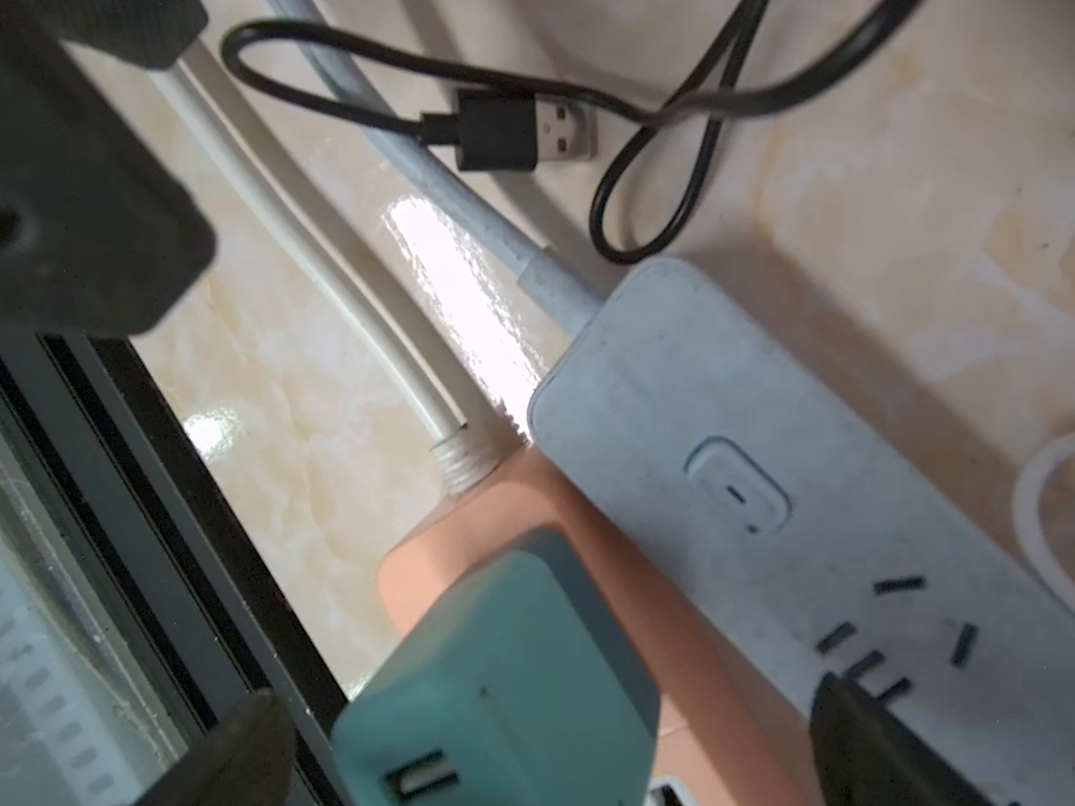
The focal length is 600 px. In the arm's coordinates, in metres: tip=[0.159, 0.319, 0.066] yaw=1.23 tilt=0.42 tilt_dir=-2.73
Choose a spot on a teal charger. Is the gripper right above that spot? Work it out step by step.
Teal charger: at (494, 741)
Spot straight below the gripper: (554, 728)
Error right in the image: about -0.002 m
Error up in the image: about 0.011 m (measured parallel to the ground, though from here the point appears below the landing spot)
Image right, in the arm's axes = (cos(yaw), sin(yaw)) = (cos(1.23), sin(1.23)) = (0.334, 0.942)
Image up, in the arm's axes = (-sin(yaw), cos(yaw)) = (-0.942, 0.334)
Move = error right * image right + error up * image up = -0.002 * (0.334, 0.942) + 0.011 * (-0.942, 0.334) = (-0.011, 0.002) m
New position = tip + move = (0.159, 0.319) + (-0.011, 0.002) = (0.148, 0.321) m
Distance to move = sqrt((-0.011)^2 + 0.002^2) = 0.011 m
Lined up (within 0.02 m)? 0.011 < 0.02, so yes
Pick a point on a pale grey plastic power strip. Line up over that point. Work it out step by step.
Pale grey plastic power strip: at (807, 538)
Spot straight below the gripper: (554, 728)
Error right in the image: about 0.039 m
Error up in the image: about 0.024 m
Image right, in the arm's axes = (cos(yaw), sin(yaw)) = (cos(1.23), sin(1.23)) = (0.334, 0.942)
Image up, in the arm's axes = (-sin(yaw), cos(yaw)) = (-0.942, 0.334)
Move = error right * image right + error up * image up = 0.039 * (0.334, 0.942) + 0.024 * (-0.942, 0.334) = (-0.010, 0.045) m
New position = tip + move = (0.159, 0.319) + (-0.010, 0.045) = (0.149, 0.364) m
Distance to move = sqrt((-0.010)^2 + 0.045^2) = 0.046 m
Lined up before moving (within 0.02 m)? 0.046 >= 0.02, so no
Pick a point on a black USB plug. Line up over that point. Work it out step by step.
Black USB plug: at (506, 132)
Spot straight below the gripper: (554, 728)
Error right in the image: about -0.021 m
Error up in the image: about 0.093 m
Image right, in the arm's axes = (cos(yaw), sin(yaw)) = (cos(1.23), sin(1.23)) = (0.334, 0.942)
Image up, in the arm's axes = (-sin(yaw), cos(yaw)) = (-0.942, 0.334)
Move = error right * image right + error up * image up = -0.021 * (0.334, 0.942) + 0.093 * (-0.942, 0.334) = (-0.095, 0.011) m
New position = tip + move = (0.159, 0.319) + (-0.095, 0.011) = (0.064, 0.330) m
Distance to move = sqrt((-0.095)^2 + 0.011^2) = 0.096 m
Lined up before moving (within 0.02 m)? 0.096 >= 0.02, so no
